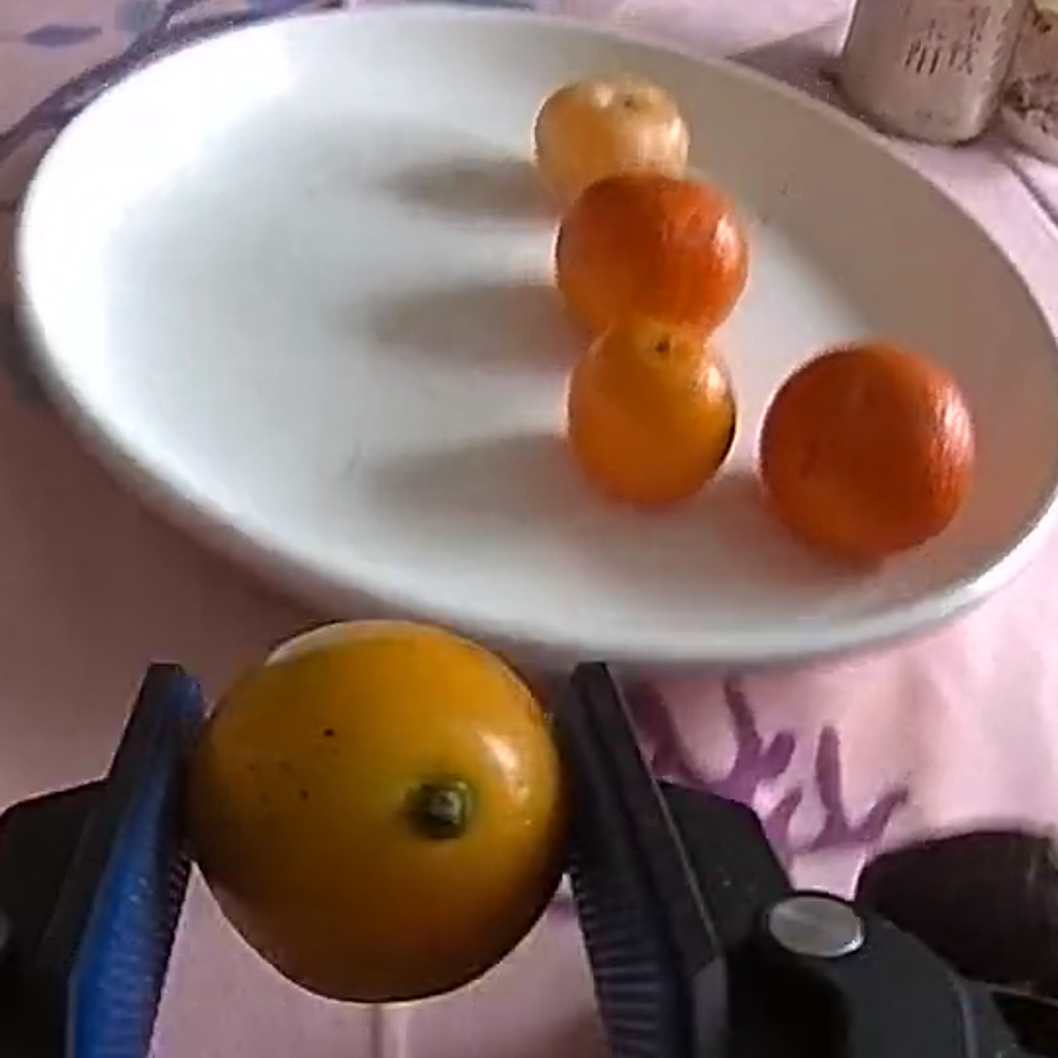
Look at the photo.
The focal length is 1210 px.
To place the white plate near (x=196, y=332) at the yellow-orange fruit near (x=377, y=806), the robot would have to move it horizontally to the right in the image.
the depth move for the white plate near (x=196, y=332) to reach the yellow-orange fruit near (x=377, y=806), relative to the camera, is closer
Sliding the white plate near (x=196, y=332) over to the yellow-orange fruit near (x=377, y=806) would move it in the image in this vertical direction: down.
